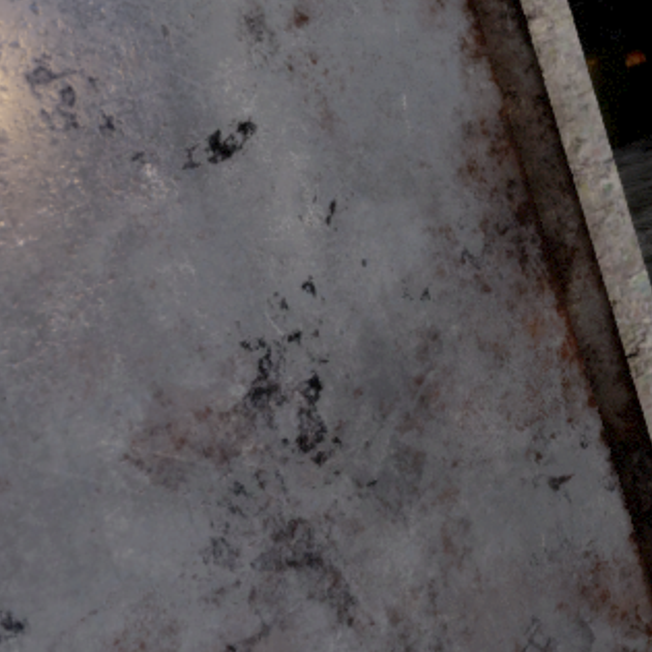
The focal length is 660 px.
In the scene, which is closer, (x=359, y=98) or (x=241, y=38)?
(x=241, y=38)

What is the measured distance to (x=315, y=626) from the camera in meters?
0.99

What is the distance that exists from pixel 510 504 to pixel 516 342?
0.80 feet

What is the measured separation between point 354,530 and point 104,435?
0.38 metres

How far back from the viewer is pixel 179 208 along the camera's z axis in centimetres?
84

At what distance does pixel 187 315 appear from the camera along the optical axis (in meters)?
0.86

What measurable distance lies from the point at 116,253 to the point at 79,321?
97 millimetres

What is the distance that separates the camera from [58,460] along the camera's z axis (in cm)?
82

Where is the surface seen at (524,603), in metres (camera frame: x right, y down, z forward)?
(0.29, 0.41, 1.14)

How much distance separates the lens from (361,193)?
946 millimetres

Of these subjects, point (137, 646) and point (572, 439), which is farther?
point (572, 439)

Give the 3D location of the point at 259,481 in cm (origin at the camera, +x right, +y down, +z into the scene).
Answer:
(-10, 20, 93)

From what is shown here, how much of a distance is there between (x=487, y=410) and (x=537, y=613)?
328 millimetres

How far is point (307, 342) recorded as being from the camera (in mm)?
938

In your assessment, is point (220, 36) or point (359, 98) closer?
point (220, 36)

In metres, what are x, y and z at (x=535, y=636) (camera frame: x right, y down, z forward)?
(0.31, 0.46, 1.16)

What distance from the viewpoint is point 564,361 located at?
1127mm

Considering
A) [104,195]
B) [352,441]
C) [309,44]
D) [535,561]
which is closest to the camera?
[104,195]

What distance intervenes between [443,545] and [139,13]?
0.87 m

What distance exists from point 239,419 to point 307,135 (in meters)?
0.40

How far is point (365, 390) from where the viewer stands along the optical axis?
99cm

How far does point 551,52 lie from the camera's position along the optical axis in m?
1.11

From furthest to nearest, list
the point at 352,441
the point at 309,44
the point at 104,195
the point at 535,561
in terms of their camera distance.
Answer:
the point at 535,561
the point at 352,441
the point at 309,44
the point at 104,195
